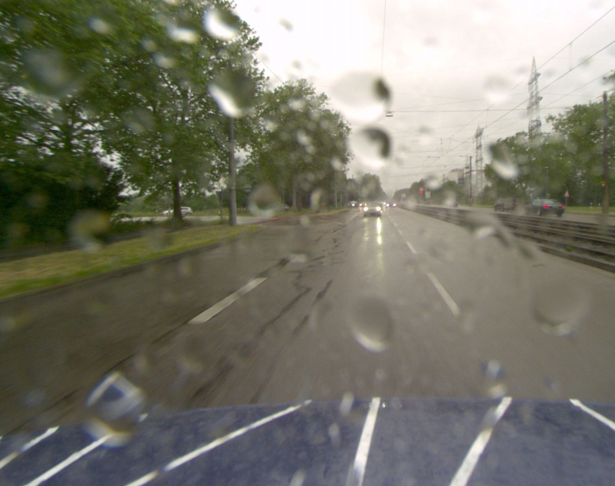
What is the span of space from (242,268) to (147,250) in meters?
6.11

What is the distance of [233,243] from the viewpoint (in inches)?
698

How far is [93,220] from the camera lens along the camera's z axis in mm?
27610

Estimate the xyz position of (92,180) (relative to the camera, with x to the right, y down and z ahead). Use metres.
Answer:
(-11.49, -3.62, 23.88)

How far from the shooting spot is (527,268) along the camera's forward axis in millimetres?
8309

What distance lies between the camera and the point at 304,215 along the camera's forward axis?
146 feet

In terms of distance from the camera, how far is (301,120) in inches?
1780

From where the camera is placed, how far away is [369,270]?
940 centimetres

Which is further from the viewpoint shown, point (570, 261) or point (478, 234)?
point (478, 234)

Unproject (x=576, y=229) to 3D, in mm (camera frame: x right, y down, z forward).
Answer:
(13588, -622, 17369)

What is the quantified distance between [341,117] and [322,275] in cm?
5386

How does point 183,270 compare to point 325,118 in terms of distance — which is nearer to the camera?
point 183,270

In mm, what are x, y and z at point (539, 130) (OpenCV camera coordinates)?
(40582, -19458, 59616)

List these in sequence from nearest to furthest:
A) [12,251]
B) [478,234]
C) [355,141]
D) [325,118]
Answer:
[478,234], [12,251], [325,118], [355,141]

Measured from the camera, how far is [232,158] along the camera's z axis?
28676 mm

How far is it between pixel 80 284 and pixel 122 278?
3.04ft

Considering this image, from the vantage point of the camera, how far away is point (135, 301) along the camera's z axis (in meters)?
7.72

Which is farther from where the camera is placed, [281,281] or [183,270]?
[183,270]

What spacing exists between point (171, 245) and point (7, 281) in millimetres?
6247

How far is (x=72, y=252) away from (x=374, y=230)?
43.8ft

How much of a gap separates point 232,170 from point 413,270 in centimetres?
2210

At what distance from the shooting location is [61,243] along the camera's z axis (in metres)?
20.2

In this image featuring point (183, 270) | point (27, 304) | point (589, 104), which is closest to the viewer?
point (27, 304)
